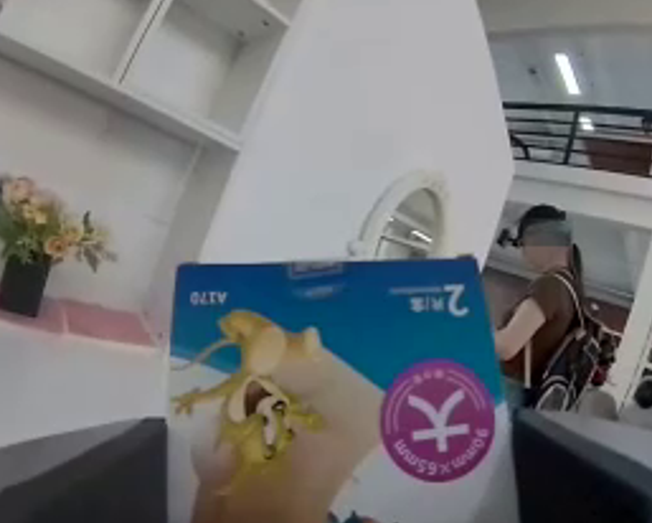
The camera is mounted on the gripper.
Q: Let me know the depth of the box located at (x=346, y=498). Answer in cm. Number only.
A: 8.1
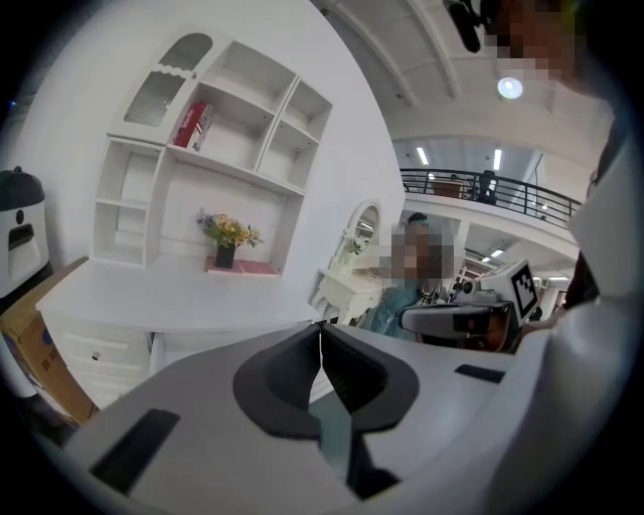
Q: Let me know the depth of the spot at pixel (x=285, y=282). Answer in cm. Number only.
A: 86.4
